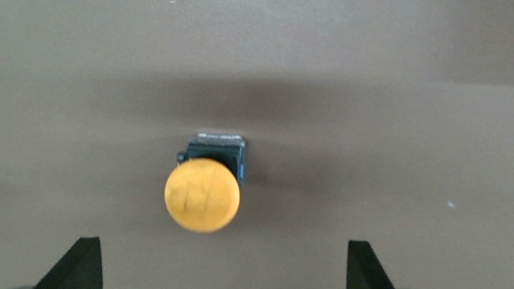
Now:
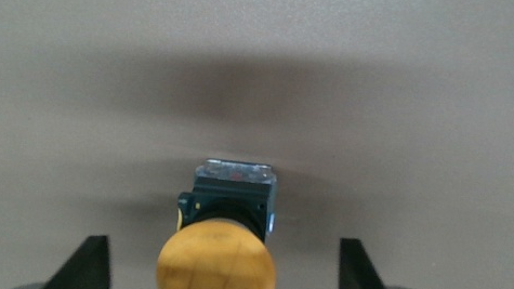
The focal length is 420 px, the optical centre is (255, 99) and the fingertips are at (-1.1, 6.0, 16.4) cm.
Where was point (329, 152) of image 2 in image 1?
[283, 124]
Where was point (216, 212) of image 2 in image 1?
[201, 157]
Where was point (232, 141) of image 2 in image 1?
[213, 120]
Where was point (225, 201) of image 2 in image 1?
[208, 155]
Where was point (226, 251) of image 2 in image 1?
[207, 175]
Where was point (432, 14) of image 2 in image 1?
[346, 23]
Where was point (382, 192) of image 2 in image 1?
[324, 150]
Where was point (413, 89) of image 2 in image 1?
[339, 76]
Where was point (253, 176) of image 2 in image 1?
[229, 142]
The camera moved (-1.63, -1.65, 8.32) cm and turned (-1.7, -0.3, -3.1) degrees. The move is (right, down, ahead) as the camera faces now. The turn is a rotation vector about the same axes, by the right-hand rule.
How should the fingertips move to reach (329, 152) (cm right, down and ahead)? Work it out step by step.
Same point in image 1: (283, 124)
Lens distortion: small
Corrected for the turn = (283, 124) rotated by (1.7, 0.3, 3.1) degrees = (284, 113)
Parallax in x = 284 - 329 = -45 px
Pixels from centre = 284 - 255 = 29 px
Depth = (focal length * move right - pixels from centre * move ahead) / parallax = (420 * (-1.63) - 29 * 8.32) / (-45) = (-684.6 - 241.28) / (-45) = -925.88 / (-45) = 20.6 cm
Right of the camera = (x - centre x) * depth / focal length = (329 - 255) * 20.6 / 420 = 3.6 cm
Down from the camera = (y - centre y) * depth / focal length = (152 - 99) * 20.6 / 420 = 2.6 cm
From the fingertips = (right, down, depth) - fingertips = (3.6, 2.6, 20.6) - (-1.1, 6.0, 16.4) = (4.7, -3.4, 4.2) cm
If I closed now, would that point be between the fingertips? no
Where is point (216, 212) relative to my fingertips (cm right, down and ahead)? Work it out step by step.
Same point in image 1: (201, 157)
Lens distortion: small
Corrected for the turn = (201, 157) rotated by (1.7, 0.3, 3.1) degrees = (201, 141)
Parallax in y = 141 - 212 = -71 px
Pixels from centre = 141 - 99 = 42 px
Depth = (focal length * move down - pixels from centre * move ahead) / parallax = (420 * (-1.65) - 42 * 8.32) / (-71) = (-693 - 349.44) / (-71) = -1042.44 / (-71) = 14.7 cm
Right of the camera = (x - centre x) * depth / focal length = (216 - 255) * 14.7 / 420 = -1.4 cm
Down from the camera = (y - centre y) * depth / focal length = (212 - 99) * 14.7 / 420 = 4.0 cm
From the fingertips = (right, down, depth) - fingertips = (-1.4, 4.0, 14.7) - (-1.1, 6.0, 16.4) = (-0.3, -2.0, -1.7) cm
If I closed now, would that point be between the fingertips? no
